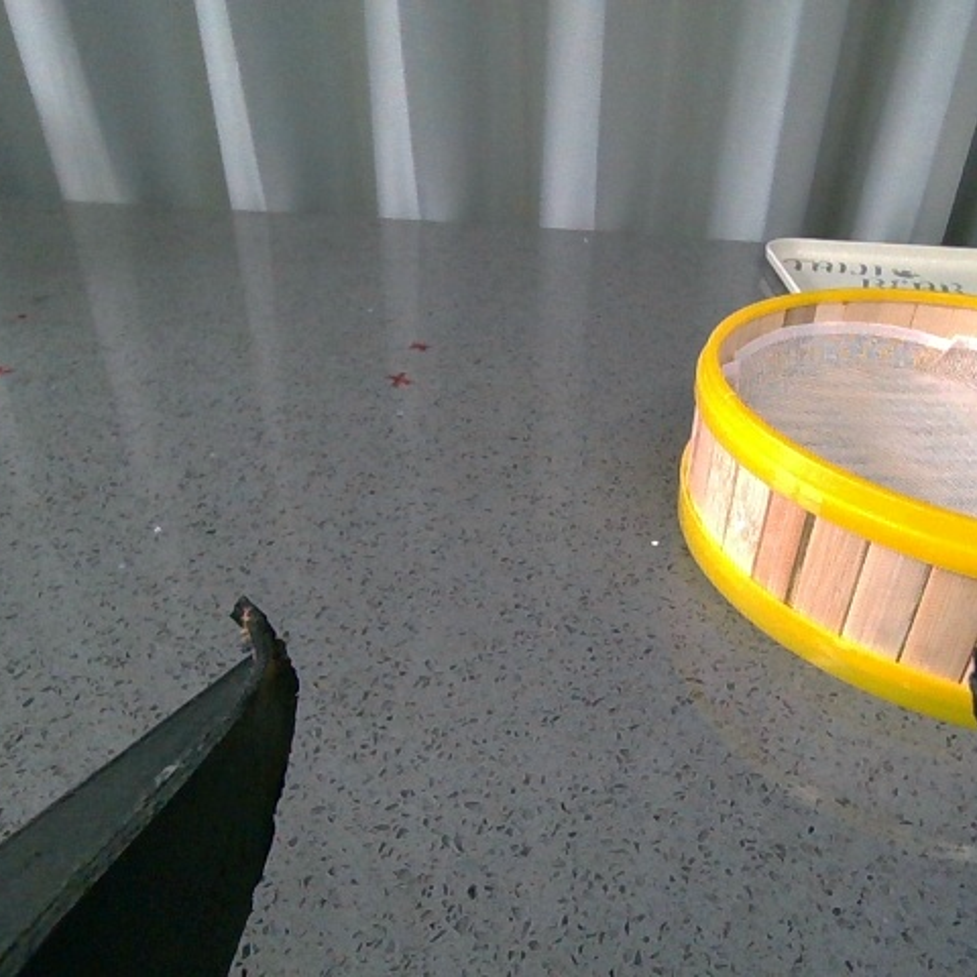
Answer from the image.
lateral move to align with the steamer basket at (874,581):
Right 0.085 m
the steamer basket offset from the gripper tips along pointing direction:
0.117 m
